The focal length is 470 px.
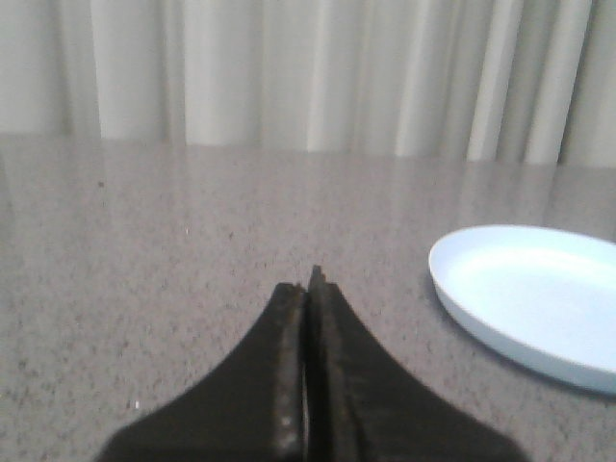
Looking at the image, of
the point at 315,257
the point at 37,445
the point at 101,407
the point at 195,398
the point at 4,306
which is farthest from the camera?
the point at 315,257

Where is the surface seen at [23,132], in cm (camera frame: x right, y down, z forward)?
(-42.3, -11.5, 70.7)

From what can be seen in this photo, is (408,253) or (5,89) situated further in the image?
(5,89)

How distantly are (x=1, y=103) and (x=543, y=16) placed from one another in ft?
2.54

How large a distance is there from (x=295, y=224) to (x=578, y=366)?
256 millimetres

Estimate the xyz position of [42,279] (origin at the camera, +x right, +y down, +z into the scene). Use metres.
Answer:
(-0.178, 0.047, 0.319)

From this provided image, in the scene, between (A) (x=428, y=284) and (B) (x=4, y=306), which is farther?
(A) (x=428, y=284)

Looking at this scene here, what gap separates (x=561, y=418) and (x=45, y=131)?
0.74m

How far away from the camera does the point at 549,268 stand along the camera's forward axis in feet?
1.23

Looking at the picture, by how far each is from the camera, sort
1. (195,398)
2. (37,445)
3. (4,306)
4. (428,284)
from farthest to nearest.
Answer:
(428,284) → (4,306) → (37,445) → (195,398)

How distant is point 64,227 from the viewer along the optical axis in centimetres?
40.1

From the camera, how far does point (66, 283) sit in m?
0.32

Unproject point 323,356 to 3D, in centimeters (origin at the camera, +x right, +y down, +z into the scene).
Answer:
(0.3, 2.7, 8.8)

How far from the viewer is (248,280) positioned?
332 mm

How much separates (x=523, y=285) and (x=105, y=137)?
0.61 metres

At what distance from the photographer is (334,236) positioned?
41.4cm

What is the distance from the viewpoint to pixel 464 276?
35.1 centimetres

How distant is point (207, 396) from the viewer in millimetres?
68

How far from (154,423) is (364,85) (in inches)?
26.70

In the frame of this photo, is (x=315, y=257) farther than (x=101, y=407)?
Yes

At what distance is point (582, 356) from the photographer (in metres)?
0.27

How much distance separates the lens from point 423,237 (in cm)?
42.4

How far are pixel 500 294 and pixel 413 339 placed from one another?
9.5 cm
